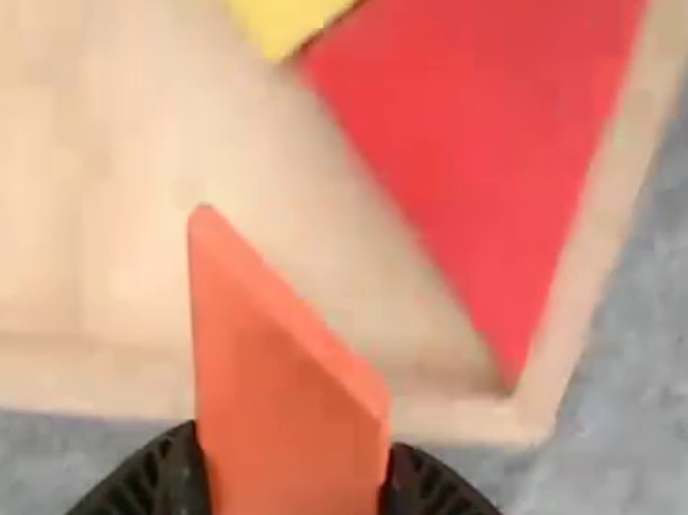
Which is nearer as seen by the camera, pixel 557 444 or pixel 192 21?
pixel 192 21

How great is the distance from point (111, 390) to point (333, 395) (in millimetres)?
55

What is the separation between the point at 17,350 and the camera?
0.472 ft

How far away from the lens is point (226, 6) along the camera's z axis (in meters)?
0.132

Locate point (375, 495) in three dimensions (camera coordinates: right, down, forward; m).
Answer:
(0.004, 0.033, 0.117)

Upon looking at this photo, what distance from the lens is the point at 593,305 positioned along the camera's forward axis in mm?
157

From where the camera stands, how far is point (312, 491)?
120mm

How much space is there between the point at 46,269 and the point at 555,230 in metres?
0.088

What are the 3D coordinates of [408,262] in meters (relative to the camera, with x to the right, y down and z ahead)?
(0.012, 0.001, 0.153)

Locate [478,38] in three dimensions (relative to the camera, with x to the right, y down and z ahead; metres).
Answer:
(0.020, -0.033, 0.132)

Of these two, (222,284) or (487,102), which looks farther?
(487,102)

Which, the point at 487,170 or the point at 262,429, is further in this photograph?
the point at 487,170

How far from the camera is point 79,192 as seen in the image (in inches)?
5.55

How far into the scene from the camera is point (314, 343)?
0.111 m

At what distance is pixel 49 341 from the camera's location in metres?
0.146

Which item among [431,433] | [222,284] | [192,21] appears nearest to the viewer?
[222,284]

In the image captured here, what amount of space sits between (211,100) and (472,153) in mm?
43

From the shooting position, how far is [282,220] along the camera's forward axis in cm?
14.7

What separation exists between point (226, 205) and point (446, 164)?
3.8cm

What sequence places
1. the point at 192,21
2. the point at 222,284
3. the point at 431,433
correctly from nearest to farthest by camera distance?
the point at 222,284 → the point at 192,21 → the point at 431,433

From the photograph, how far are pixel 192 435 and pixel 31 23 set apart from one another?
66 mm

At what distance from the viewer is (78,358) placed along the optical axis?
0.476ft

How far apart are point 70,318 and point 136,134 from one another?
36 millimetres
